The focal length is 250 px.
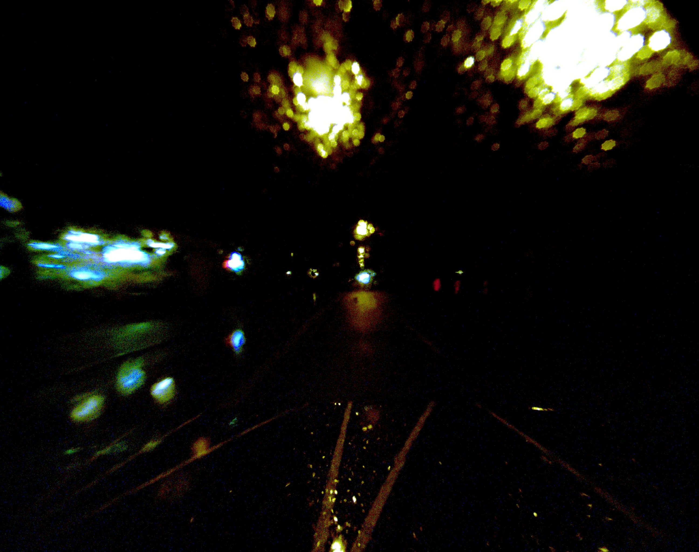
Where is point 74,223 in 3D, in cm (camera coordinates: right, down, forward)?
(-918, -185, 817)

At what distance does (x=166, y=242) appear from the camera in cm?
986

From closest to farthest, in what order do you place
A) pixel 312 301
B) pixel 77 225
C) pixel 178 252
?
pixel 77 225
pixel 178 252
pixel 312 301

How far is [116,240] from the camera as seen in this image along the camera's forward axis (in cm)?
877

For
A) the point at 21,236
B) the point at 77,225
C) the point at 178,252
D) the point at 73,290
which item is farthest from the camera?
the point at 178,252

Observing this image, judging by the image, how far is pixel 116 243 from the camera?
978 centimetres

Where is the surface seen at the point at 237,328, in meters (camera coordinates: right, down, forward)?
(-4.25, 1.86, 9.21)

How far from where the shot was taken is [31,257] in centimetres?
630

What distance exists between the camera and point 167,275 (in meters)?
12.2

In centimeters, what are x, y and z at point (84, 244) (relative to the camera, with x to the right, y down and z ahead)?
(-1073, -139, 989)

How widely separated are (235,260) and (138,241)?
8621 mm

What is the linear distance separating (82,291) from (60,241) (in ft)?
6.49

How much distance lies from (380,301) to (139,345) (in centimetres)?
1031

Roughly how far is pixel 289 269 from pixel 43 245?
3135 cm

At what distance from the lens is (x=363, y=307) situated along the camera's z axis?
11.3m

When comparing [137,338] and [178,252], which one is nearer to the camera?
[137,338]

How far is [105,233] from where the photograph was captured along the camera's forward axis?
8390mm

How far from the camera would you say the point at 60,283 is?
979 cm

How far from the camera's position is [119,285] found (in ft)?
33.4

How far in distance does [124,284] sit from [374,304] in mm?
10984

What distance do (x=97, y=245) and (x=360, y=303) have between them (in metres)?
11.8
